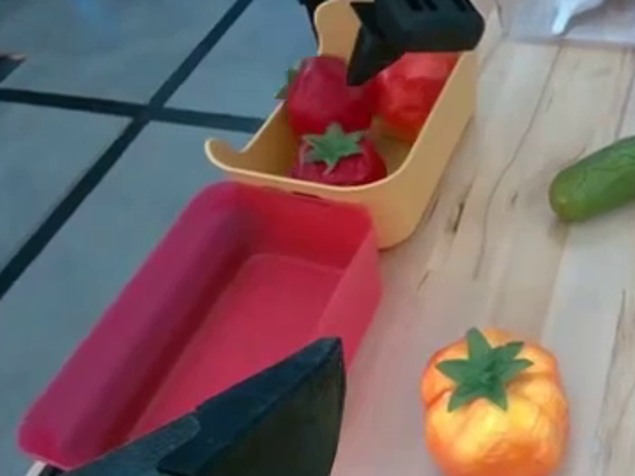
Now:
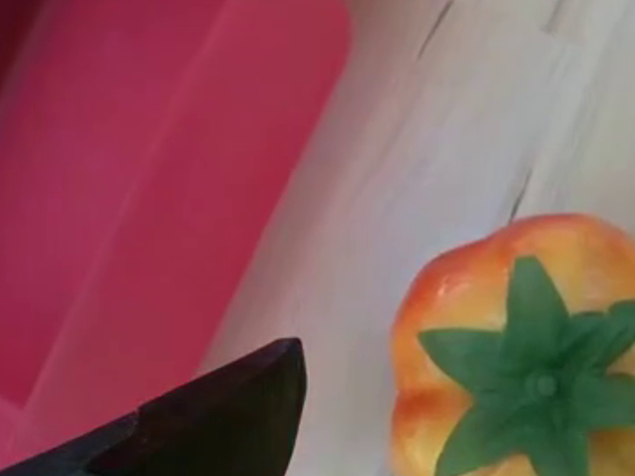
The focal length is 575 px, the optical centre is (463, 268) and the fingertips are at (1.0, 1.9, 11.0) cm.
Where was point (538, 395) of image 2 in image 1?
[484, 377]
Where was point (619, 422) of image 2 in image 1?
[515, 372]
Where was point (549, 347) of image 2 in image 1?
[487, 362]
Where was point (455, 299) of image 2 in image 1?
[448, 354]
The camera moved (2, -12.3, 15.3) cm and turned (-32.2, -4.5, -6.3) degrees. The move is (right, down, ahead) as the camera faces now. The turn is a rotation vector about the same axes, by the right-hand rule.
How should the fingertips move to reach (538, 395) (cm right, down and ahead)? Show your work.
In image 1: (484, 377)
Lens distortion: small
Corrected for the turn = (484, 377) rotated by (32.2, 4.5, 6.3) degrees = (539, 47)
Shift in y = 47 - 395 = -348 px
Pixels from centre = 47 - 268 = -221 px
Depth = (focal length * move down - pixels from centre * move ahead) / shift = (575 * (-12.3) - (-221) * 15.3) / (-348) = (-7072.5 - (-3381.3)) / (-348) = -3691.2 / (-348) = 10.6 cm
Right of the camera = (x - centre x) * depth / focal length = (538 - 463) * 10.6 / 575 = 1.4 cm
Down from the camera = (y - centre y) * depth / focal length = (395 - 268) * 10.6 / 575 = 2.3 cm
Offset = (right, down, depth) - fingertips = (1.4, 2.3, 10.6) - (1.0, 1.9, 11.0) = (0.4, 0.4, -0.4) cm
Would closing now pinch that exact spot? yes
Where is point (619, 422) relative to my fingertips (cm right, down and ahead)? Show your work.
In image 1: (515, 372)
Lens distortion: small
Corrected for the turn = (515, 372) rotated by (32.2, 4.5, 6.3) degrees = (573, 45)
Shift in y = 45 - 422 = -377 px
Pixels from centre = 45 - 268 = -223 px
Depth = (focal length * move down - pixels from centre * move ahead) / shift = (575 * (-12.3) - (-223) * 15.3) / (-377) = (-7072.5 - (-3411.9)) / (-377) = -3660.6 / (-377) = 9.7 cm
Right of the camera = (x - centre x) * depth / focal length = (619 - 463) * 9.7 / 575 = 2.6 cm
Down from the camera = (y - centre y) * depth / focal length = (422 - 268) * 9.7 / 575 = 2.6 cm
Offset = (right, down, depth) - fingertips = (2.6, 2.6, 9.7) - (1.0, 1.9, 11.0) = (1.6, 0.7, -1.3) cm
Would closing now pinch that exact spot? yes
